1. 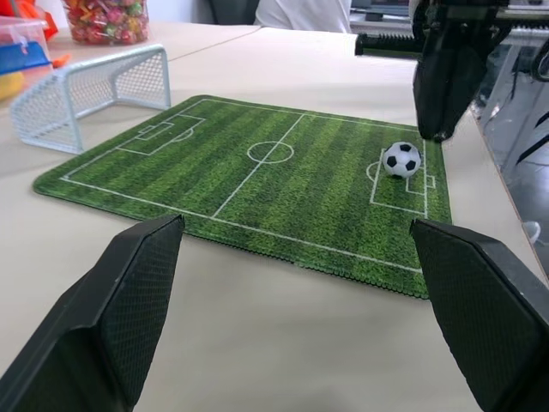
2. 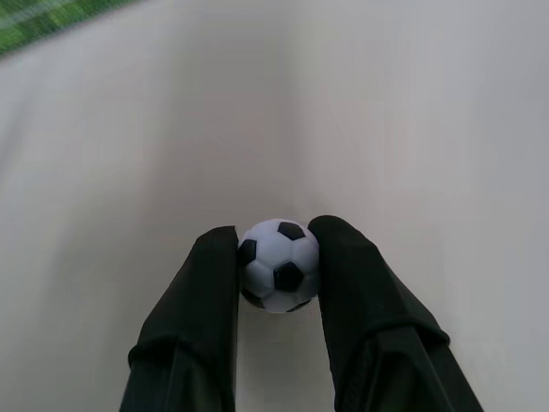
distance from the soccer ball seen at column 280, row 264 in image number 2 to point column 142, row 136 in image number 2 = 8cm
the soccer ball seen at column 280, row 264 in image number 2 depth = 8cm
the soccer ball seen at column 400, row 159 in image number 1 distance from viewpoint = 20cm
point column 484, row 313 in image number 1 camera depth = 7cm
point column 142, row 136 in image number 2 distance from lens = 13cm
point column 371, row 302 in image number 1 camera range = 13cm
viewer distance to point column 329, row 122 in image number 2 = 13cm
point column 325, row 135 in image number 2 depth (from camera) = 13cm
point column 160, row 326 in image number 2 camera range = 6cm
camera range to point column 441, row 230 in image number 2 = 12cm
